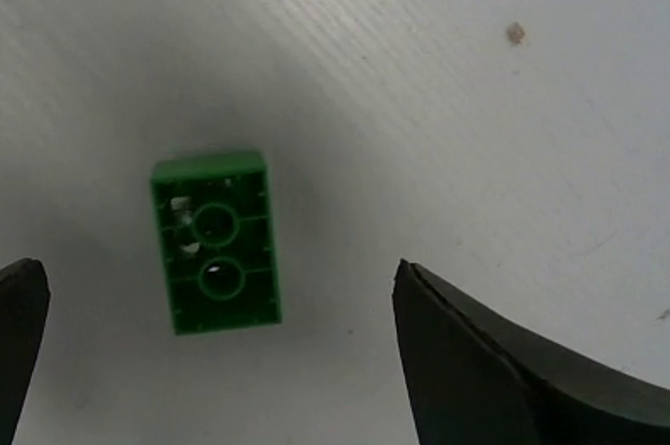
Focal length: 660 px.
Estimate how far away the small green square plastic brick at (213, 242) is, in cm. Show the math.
True size: about 3.1 cm
Edges: (161, 249), (270, 236)
Apparent size = sqrt((270 - 161)^2 + (249 - 236)^2) = 110 px
Distance = focal length * true size / apparent size = 660 * 3.1 / 110 = 18.6 cm
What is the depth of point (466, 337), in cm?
10.2
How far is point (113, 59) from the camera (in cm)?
19.0
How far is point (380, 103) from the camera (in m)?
0.197
